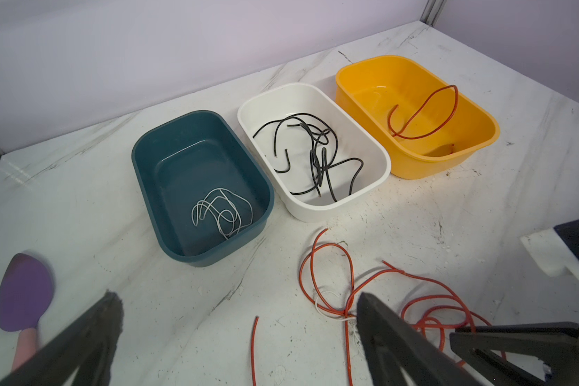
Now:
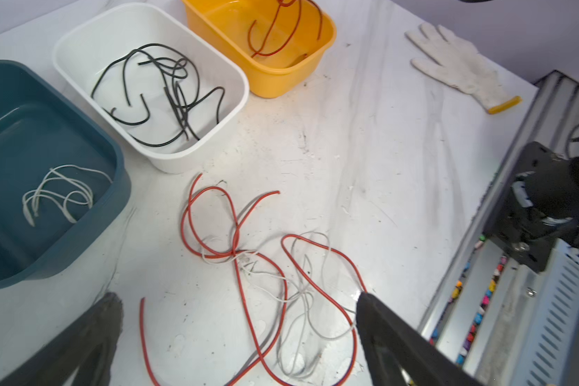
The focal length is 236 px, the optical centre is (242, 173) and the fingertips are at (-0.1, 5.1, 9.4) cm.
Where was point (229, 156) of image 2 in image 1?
[354, 221]
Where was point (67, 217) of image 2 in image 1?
[218, 228]
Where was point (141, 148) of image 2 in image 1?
[287, 194]
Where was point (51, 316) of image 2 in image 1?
[191, 298]
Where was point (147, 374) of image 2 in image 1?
[251, 384]
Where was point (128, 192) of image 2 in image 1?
[264, 225]
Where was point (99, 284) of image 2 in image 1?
[227, 289]
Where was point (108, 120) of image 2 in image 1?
[269, 166]
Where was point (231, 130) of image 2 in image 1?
[361, 198]
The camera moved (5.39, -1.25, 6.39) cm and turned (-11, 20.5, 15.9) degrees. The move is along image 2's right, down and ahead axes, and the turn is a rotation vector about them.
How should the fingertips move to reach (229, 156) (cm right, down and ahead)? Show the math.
Match in image 1: (354, 221)
Lens distortion: small
Corrected for the turn = (354, 221) rotated by (11, -20.5, -15.9) degrees = (264, 155)
Shift in x = 264 - 229 = 35 px
Pixels from centre = 264 - 242 = 22 px
Depth = (focal length * move right - pixels from centre * move ahead) / shift = (236 * 5.39 - 22 * 6.39) / 35 = (1272.04 - 140.58) / 35 = 1131.46 / 35 = 32.3 cm
Right of the camera = (x - centre x) * depth / focal length = (229 - 242) * 32.3 / 236 = -1.8 cm
Down from the camera = (y - centre y) * depth / focal length = (156 - 173) * 32.3 / 236 = -2.3 cm
Offset = (right, down, depth) - fingertips = (-1.8, -2.3, 32.3) - (-0.1, 5.1, 9.4) = (-1.7, -7.4, 22.9) cm
Is that point where the fingertips would close? no
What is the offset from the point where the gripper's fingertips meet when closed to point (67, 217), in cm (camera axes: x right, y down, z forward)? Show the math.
Match in image 1: (218, 228)
Lens distortion: small
Corrected for the turn = (218, 228) rotated by (11, -20.5, -15.9) degrees = (140, 202)
Shift in x = 140 - 67 = 73 px
Pixels from centre = 140 - 242 = -102 px
Depth = (focal length * move right - pixels from centre * move ahead) / shift = (236 * 5.39 - (-102) * 6.39) / 73 = (1272.04 - (-651.78)) / 73 = 1923.82 / 73 = 26.4 cm
Right of the camera: about -19.7 cm
Down from the camera: about 4.6 cm
Offset = (right, down, depth) - fingertips = (-19.7, 4.6, 26.4) - (-0.1, 5.1, 9.4) = (-19.6, -0.5, 17.0) cm
Is that point where the fingertips would close? no
